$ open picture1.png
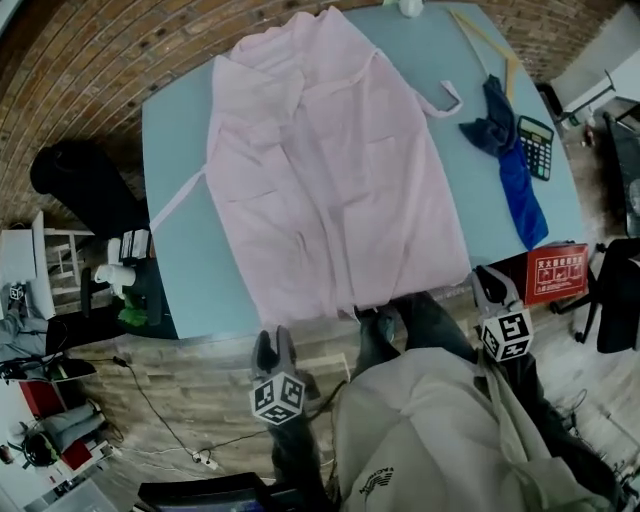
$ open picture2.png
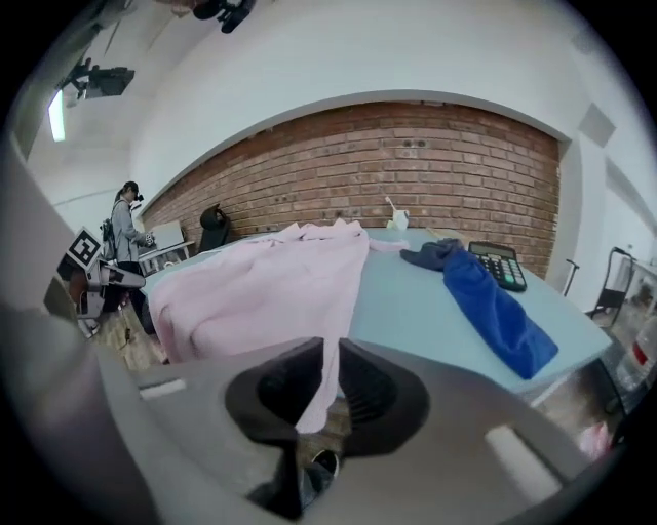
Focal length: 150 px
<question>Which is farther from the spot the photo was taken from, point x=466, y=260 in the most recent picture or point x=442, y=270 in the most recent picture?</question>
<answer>Of the two, point x=466, y=260 in the most recent picture and point x=442, y=270 in the most recent picture, the farther is point x=442, y=270 in the most recent picture.</answer>
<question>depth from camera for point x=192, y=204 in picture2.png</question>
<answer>Point x=192, y=204 in picture2.png sits 1187 mm from the camera.</answer>
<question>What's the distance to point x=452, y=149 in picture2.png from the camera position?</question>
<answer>The z-distance from the camera to point x=452, y=149 in picture2.png is 557 mm.</answer>
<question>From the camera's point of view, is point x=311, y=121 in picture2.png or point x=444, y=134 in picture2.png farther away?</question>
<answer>Between point x=444, y=134 in picture2.png and point x=311, y=121 in picture2.png, the object deeper in the scene is point x=311, y=121 in picture2.png.</answer>
